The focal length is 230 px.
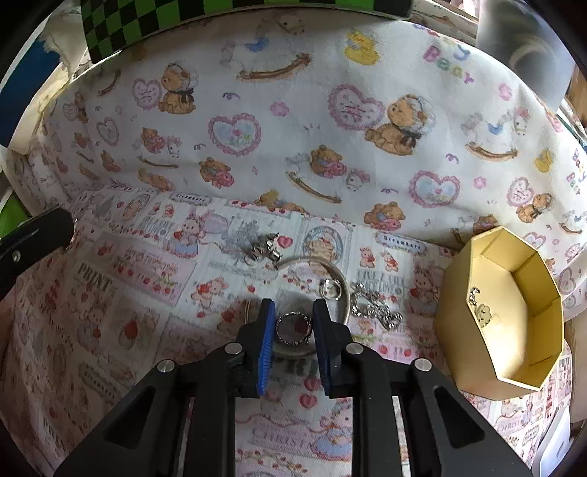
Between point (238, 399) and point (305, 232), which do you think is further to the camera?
point (305, 232)

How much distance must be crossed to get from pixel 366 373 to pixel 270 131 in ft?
0.41

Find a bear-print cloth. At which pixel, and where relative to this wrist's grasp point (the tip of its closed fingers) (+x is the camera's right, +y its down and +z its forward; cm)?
(330,128), offset (1.9, -10.0, -2.2)

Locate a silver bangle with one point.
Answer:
[343, 290]

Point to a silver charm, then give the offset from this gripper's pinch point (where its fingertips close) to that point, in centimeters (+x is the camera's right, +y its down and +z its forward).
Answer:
[265, 250], offset (-2.0, -3.4, 1.9)

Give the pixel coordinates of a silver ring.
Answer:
(290, 342)

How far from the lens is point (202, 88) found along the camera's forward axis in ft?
0.32

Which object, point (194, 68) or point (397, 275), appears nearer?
point (194, 68)

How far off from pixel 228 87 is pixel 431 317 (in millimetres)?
185

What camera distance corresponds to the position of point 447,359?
105 millimetres

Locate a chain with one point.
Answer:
(374, 312)

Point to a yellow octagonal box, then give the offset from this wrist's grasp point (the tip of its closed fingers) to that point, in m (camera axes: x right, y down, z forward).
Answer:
[459,330], offset (0.092, 0.011, -0.034)

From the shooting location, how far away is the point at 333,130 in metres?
0.11

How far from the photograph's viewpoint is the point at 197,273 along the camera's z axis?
13.6 centimetres

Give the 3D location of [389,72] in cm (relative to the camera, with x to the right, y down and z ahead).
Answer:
(4.3, -7.9, 7.2)

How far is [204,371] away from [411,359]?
112 mm

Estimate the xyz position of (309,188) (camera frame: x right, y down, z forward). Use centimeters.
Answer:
(1.0, -4.0, 14.8)

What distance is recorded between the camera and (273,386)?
0.331 ft

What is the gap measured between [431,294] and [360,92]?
0.13m

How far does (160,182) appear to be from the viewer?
0.561ft

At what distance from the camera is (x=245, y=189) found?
0.16 meters

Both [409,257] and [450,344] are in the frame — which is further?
[409,257]

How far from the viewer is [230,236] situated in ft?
0.50
